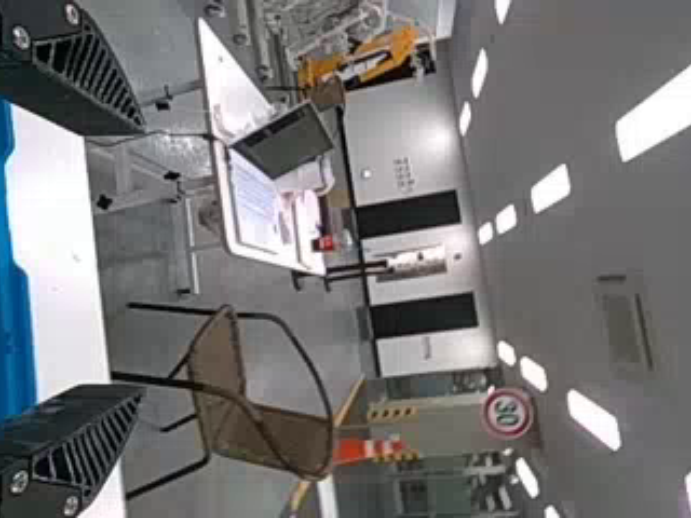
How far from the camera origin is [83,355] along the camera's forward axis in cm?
45.5

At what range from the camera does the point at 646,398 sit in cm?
374.7

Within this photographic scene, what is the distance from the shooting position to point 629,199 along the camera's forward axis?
139.15 inches

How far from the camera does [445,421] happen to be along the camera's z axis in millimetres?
7679

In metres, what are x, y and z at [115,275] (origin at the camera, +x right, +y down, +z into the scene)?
(-0.886, 0.063, 1.745)

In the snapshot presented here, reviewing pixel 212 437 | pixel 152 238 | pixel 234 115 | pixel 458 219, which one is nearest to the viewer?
pixel 234 115

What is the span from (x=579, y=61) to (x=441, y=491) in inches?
347.33

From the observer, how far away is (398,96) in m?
8.607

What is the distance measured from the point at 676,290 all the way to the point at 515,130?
11.436 ft

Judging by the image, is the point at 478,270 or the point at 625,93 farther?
the point at 478,270

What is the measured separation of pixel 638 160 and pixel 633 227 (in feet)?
1.654

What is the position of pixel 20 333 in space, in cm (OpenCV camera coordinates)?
(-22.0, 5.1, 30.1)

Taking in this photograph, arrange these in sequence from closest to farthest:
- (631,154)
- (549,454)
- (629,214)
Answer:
(631,154) < (629,214) < (549,454)

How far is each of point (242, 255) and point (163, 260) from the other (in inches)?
44.99

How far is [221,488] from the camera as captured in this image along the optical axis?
2.400 meters

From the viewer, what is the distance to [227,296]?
298.0 centimetres

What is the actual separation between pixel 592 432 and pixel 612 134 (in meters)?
3.161

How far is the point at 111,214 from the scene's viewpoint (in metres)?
1.773

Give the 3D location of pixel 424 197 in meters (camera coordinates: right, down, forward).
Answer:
(1.436, -1.139, 8.790)

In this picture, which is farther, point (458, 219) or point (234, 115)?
point (458, 219)

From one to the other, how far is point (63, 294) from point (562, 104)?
4835 millimetres

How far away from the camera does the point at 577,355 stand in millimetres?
5143

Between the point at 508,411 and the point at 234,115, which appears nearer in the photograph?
the point at 234,115
